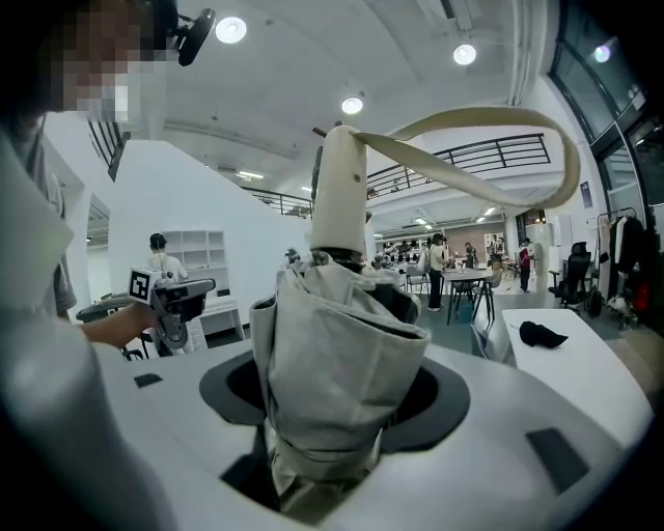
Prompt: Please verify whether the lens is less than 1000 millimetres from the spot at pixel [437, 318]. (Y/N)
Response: N

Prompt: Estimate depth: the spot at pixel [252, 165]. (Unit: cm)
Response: 568.1

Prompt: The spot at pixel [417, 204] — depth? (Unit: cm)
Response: 331.1

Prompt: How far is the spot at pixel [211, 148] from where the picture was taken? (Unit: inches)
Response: 162.5

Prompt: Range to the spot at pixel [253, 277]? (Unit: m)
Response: 2.703

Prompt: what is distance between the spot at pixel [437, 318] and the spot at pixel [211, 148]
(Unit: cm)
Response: 827.3

